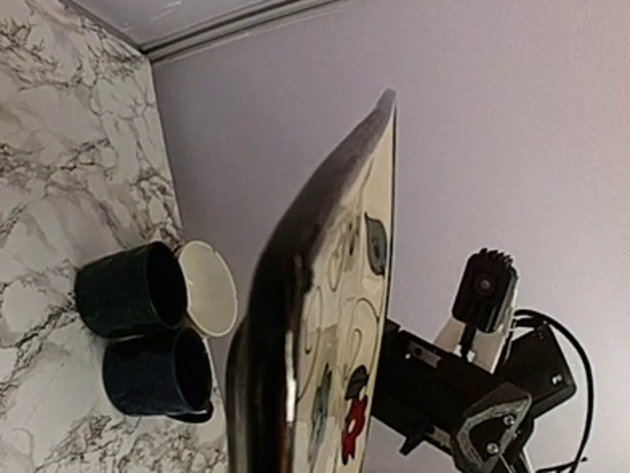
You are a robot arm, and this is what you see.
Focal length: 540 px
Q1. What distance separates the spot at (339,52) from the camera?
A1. 80.6 centimeters.

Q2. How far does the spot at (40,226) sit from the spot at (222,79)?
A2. 46.0 centimeters.

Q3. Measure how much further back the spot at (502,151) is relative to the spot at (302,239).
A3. 68.9 centimeters.

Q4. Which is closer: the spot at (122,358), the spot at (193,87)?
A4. The spot at (122,358).

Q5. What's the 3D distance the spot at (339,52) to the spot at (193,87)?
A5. 24.3 centimeters.

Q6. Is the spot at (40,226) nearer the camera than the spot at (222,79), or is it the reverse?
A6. The spot at (40,226).

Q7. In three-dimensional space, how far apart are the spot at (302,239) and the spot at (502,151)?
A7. 75.5 centimeters.

